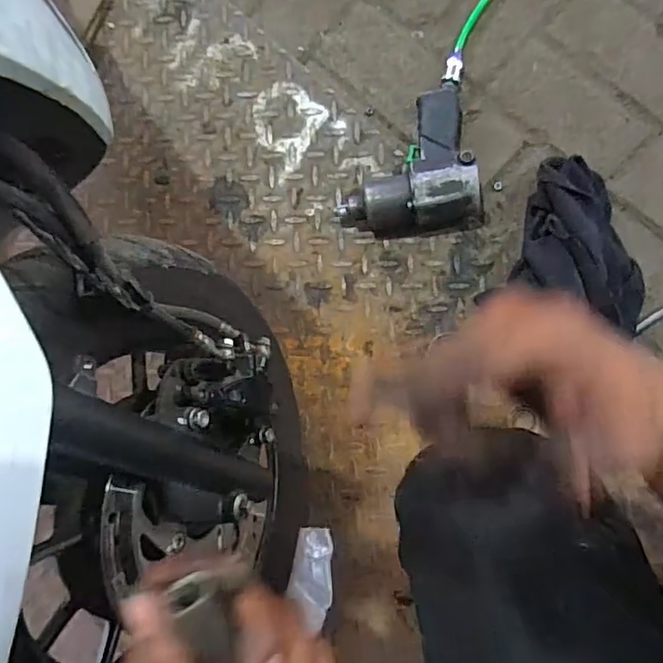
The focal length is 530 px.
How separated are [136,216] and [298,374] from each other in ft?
1.03

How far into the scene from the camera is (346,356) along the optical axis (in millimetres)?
698

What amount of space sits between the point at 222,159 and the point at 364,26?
0.27 metres

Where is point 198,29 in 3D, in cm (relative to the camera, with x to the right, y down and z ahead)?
(-19.0, -43.3, 76.0)

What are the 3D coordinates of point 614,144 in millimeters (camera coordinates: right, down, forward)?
(358, -237, 660)

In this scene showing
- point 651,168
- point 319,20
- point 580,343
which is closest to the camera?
point 580,343

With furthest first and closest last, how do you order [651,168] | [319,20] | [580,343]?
[319,20] → [651,168] → [580,343]

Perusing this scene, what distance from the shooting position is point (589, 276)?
23.76 inches

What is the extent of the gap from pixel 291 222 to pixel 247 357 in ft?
1.03

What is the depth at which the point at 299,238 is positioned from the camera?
2.353 feet

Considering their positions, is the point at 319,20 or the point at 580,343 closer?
the point at 580,343

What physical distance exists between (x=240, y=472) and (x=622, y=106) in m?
0.64

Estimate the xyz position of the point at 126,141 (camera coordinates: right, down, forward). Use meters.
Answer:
(-0.292, -0.270, 0.755)

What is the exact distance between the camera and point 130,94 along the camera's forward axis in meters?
0.76

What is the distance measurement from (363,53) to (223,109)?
208mm

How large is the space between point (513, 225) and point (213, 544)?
0.51 metres

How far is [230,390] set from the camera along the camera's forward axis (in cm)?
43.1

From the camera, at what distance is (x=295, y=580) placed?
62.7 cm

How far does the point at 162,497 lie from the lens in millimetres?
412

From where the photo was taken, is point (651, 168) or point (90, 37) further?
point (90, 37)

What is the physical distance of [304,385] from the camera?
0.69 metres

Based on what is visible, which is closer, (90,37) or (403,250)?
(403,250)

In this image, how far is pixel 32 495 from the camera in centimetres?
24.4
